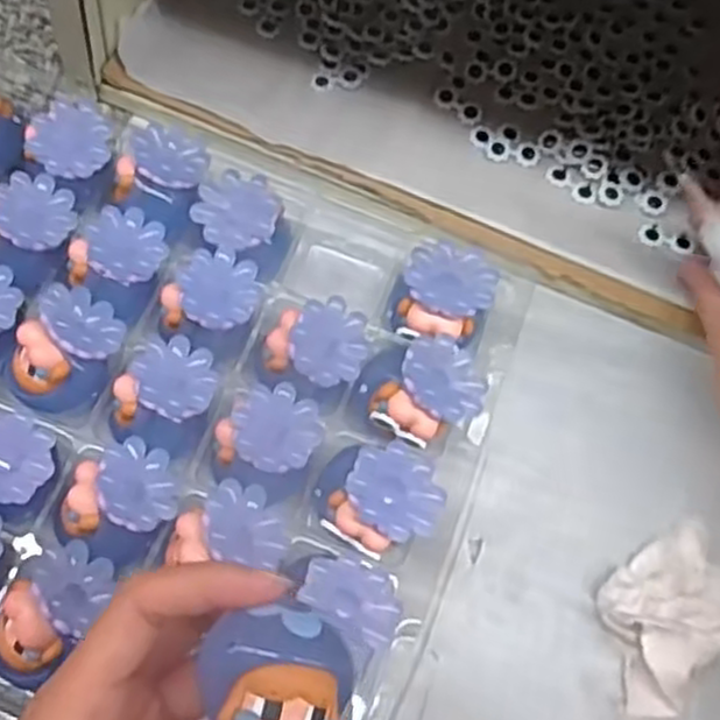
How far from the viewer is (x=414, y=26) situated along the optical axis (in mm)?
448

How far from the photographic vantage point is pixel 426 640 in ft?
1.164

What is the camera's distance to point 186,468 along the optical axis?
0.334m

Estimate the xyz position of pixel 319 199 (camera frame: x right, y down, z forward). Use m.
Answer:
(-0.021, -0.077, 0.399)

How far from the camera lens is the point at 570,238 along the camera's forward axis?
422 mm

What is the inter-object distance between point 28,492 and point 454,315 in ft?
0.614

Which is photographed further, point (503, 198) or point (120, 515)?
point (503, 198)

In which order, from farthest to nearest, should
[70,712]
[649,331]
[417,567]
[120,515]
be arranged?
1. [649,331]
2. [417,567]
3. [120,515]
4. [70,712]

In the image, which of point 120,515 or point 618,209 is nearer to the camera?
point 120,515

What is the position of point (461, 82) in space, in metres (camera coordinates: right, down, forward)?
(0.050, -0.145, 0.446)

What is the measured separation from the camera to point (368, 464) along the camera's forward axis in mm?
322

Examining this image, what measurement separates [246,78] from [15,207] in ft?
0.478

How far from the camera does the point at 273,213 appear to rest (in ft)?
1.184

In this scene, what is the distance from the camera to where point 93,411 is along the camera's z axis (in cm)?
33.9

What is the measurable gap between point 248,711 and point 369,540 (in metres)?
0.121

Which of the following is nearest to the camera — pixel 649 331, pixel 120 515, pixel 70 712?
pixel 70 712

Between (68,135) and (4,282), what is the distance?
0.077 metres

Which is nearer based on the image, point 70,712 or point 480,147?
point 70,712

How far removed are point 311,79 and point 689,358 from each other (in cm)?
22.6

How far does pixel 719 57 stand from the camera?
477 mm

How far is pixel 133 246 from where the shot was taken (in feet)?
1.125

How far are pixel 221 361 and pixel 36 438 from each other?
0.279 feet

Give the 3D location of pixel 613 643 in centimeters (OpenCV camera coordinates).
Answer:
(10.1, 11.6, 36.7)
